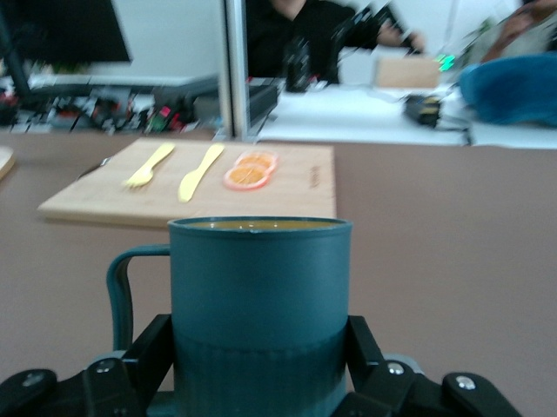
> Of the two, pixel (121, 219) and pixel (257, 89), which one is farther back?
pixel (257, 89)
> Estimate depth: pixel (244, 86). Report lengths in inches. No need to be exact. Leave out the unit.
23
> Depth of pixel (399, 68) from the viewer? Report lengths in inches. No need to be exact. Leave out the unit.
41
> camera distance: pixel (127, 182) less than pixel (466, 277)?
Nope.
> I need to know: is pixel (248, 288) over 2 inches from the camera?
Yep.
